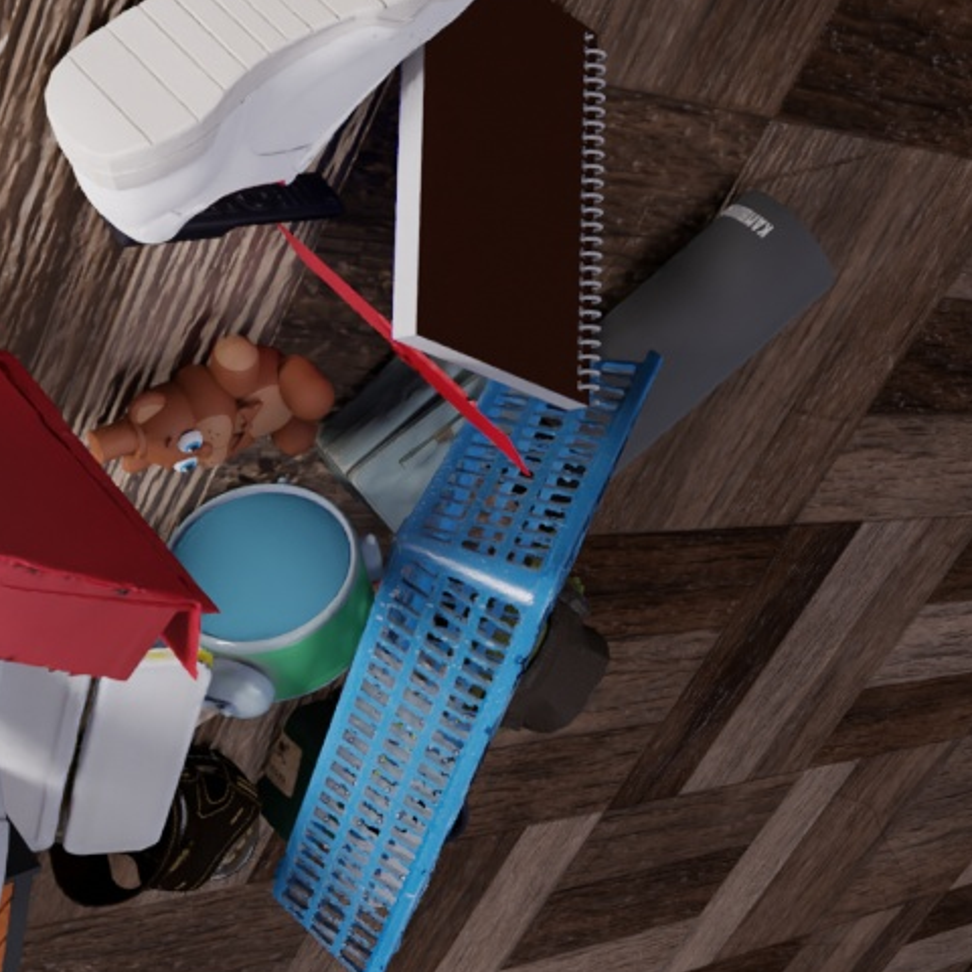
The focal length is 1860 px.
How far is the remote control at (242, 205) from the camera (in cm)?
94.2
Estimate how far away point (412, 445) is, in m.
1.112
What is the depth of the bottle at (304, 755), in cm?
132.1
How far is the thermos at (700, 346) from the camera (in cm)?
120.2
